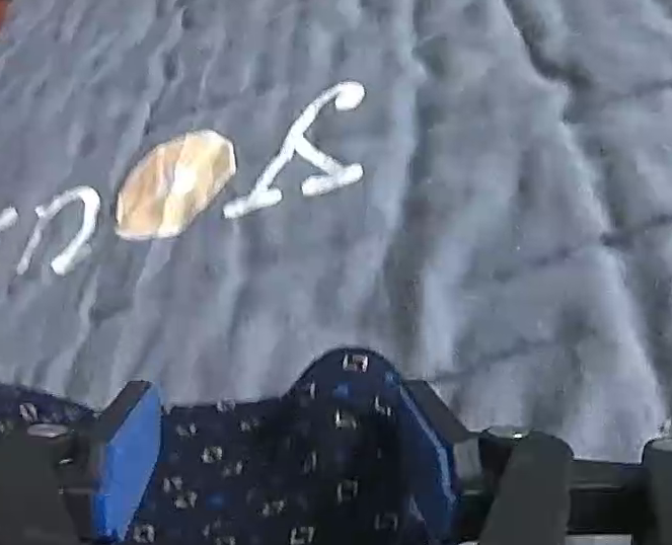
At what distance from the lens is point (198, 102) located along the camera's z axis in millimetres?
342

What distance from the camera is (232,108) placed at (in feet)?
1.07

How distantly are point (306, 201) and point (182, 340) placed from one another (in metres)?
0.07

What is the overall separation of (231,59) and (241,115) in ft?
0.19

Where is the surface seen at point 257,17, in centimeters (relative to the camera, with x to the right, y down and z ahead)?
(-4.0, -13.4, 38.2)

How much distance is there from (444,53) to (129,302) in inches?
6.15

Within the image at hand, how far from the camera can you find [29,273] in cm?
29.9

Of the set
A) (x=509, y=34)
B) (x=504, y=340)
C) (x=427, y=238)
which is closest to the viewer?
(x=504, y=340)

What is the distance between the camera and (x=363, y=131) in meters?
0.28

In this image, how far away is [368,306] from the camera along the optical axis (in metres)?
0.22

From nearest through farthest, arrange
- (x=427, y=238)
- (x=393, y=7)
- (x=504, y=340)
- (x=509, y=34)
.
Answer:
(x=504, y=340), (x=427, y=238), (x=509, y=34), (x=393, y=7)

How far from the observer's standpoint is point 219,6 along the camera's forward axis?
41.5 cm

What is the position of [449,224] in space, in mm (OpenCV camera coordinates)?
(35, -14, 229)

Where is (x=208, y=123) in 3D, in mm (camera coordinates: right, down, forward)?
(-56, -66, 325)

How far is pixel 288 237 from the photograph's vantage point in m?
0.25

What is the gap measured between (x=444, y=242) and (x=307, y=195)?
61 mm

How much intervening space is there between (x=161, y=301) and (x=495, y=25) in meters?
0.17

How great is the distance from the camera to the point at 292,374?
213mm

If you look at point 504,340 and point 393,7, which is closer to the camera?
point 504,340

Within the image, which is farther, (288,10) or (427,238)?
(288,10)

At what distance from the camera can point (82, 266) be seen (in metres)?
0.29

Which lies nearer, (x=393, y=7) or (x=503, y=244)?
(x=503, y=244)

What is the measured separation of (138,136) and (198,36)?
8.4cm
